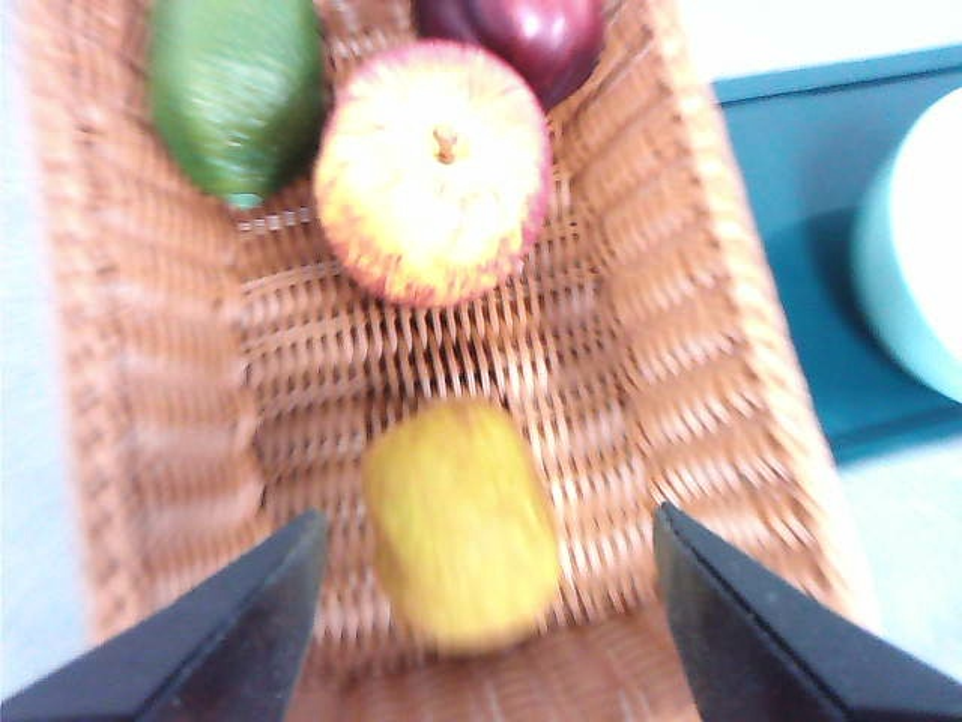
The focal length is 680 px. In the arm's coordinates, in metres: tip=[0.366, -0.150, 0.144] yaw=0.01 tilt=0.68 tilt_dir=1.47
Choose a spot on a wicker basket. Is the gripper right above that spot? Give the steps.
Wicker basket: at (235, 376)
Spot straight below the gripper: (476, 544)
Offset right in the image ≈ -0.078 m
Offset up in the image ≈ 0.057 m
Image right, in the arm's axes = (cos(yaw), sin(yaw)) = (cos(0.01), sin(0.01)) = (1.000, 0.010)
Image up, in the arm's axes = (-sin(yaw), cos(yaw)) = (-0.010, 1.000)
Move = offset right × image right + offset up × image up = -0.078 × (1.000, 0.010) + 0.057 × (-0.010, 1.000) = (-0.079, 0.056) m
Target = tip + move = (0.366, -0.150) + (-0.079, 0.056) = (0.287, -0.094) m
Length of the move = √((-0.079)² + 0.056²) = 0.097 m
Lined up (within 0.02 m)? 0.097 ≥ 0.02, so no
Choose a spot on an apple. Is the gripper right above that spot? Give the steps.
Apple: at (432, 173)
Spot straight below the gripper: (476, 544)
Offset right in the image ≈ -0.014 m
Offset up in the image ≈ 0.095 m
Image right, in the arm's axes = (cos(yaw), sin(yaw)) = (cos(0.01), sin(0.01)) = (1.000, 0.010)
Image up, in the arm's axes = (-sin(yaw), cos(yaw)) = (-0.010, 1.000)
Move = offset right × image right + offset up × image up = -0.014 × (1.000, 0.010) + 0.095 × (-0.010, 1.000) = (-0.015, 0.095) m
Target = tip + move = (0.366, -0.150) + (-0.015, 0.095) = (0.351, -0.055) m
Length of the move = √((-0.015)² + 0.095²) = 0.096 m
Lined up (within 0.02 m)? 0.096 ≥ 0.02, so no
